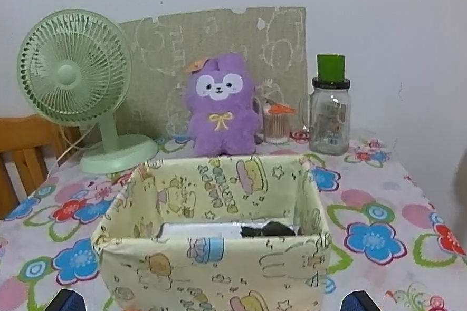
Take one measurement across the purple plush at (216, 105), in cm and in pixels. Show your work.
Actual size ≈ 12.9 cm
Opposite edges: (188, 108), (253, 102)
Apparent size = √((253 − 188)² + (108 − 102)²) = 65 px
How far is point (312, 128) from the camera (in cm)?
58.6
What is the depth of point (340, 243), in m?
0.366
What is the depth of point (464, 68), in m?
0.561
